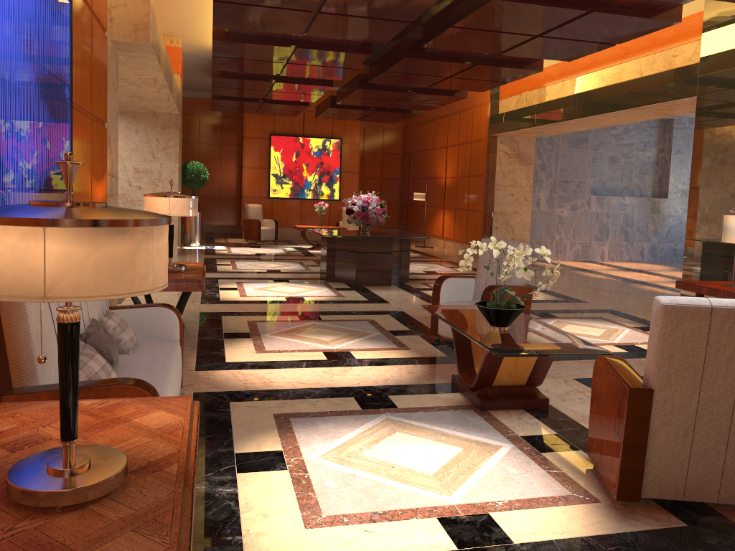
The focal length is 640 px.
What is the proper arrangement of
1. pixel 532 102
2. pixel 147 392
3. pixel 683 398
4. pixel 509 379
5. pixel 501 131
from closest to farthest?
1. pixel 147 392
2. pixel 683 398
3. pixel 509 379
4. pixel 532 102
5. pixel 501 131

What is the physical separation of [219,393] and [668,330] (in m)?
2.78

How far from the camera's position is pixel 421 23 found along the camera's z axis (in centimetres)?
1040

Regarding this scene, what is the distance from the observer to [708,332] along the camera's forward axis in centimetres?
262

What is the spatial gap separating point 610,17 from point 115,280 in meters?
6.61

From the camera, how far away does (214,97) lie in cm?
1394

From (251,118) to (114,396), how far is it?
15410 mm

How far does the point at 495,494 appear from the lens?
290cm

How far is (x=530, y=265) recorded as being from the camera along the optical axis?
13167 mm

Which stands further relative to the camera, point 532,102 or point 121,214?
point 532,102

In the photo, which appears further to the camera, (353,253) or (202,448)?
(353,253)

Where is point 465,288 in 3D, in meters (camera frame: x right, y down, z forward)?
(0.94, 0.37, 6.10)

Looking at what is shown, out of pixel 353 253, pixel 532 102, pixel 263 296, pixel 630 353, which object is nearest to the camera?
pixel 630 353

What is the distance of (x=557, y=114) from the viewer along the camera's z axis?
11.3 m

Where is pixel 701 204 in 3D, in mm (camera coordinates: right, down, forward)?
(4163, -564, 7924)

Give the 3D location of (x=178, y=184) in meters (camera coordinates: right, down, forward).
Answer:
(-3.67, -1.28, 12.33)

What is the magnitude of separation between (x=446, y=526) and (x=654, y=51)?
8327 millimetres

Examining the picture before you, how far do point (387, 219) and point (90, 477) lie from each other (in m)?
19.2

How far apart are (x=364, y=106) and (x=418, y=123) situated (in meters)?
4.62

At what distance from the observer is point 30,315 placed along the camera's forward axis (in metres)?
2.42

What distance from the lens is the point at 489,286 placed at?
5.53 metres

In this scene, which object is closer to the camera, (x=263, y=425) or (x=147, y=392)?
(x=147, y=392)

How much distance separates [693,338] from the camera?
2.63 meters
